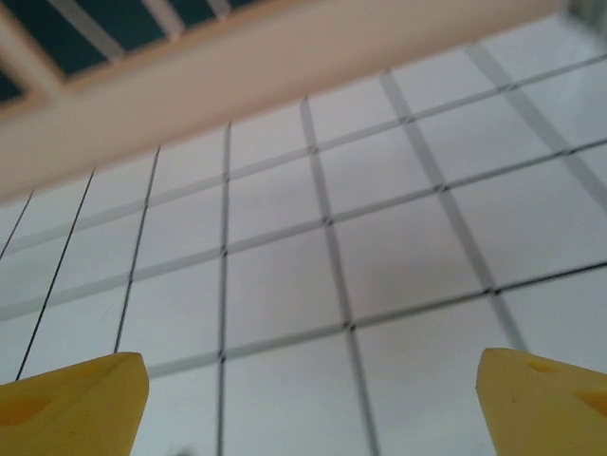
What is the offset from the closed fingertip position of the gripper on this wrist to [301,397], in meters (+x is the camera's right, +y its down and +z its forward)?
(-0.003, 0.076, 0.155)

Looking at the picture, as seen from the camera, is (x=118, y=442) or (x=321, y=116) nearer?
(x=118, y=442)

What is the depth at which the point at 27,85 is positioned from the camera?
41.7 cm

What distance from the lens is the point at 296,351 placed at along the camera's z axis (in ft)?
0.88

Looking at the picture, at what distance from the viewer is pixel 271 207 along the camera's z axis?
14.27 inches

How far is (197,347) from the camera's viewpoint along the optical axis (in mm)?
295

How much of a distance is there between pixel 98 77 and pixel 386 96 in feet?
1.07

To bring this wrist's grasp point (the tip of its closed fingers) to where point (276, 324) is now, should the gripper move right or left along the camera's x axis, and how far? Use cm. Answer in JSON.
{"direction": "left", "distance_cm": 2.2}

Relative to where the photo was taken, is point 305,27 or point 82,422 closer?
point 82,422

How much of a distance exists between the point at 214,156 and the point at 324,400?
12.00 inches

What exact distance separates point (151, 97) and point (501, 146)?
0.39m

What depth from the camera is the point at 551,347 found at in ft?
0.73

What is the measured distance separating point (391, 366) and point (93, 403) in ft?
0.67

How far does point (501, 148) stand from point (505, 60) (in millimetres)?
133

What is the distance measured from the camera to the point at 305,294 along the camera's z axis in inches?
11.59

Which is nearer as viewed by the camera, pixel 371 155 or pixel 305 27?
pixel 371 155

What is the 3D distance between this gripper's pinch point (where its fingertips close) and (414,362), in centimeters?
17.0

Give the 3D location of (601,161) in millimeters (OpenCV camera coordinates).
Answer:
(229, -54, 285)

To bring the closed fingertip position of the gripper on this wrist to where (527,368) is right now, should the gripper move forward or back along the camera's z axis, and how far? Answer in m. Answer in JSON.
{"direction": "back", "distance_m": 0.017}

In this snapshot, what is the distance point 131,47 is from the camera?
0.40 m

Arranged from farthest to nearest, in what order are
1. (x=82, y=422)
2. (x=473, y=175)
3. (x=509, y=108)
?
(x=509, y=108) → (x=473, y=175) → (x=82, y=422)

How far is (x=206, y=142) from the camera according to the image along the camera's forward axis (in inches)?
18.31

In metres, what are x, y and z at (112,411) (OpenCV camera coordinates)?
(-0.041, 0.038, 0.079)

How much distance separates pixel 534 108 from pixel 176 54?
369mm

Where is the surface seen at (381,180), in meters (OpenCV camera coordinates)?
(0.071, -0.046, 0.341)

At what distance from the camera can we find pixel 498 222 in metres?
0.28

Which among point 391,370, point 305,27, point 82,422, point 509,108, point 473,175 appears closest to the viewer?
point 82,422
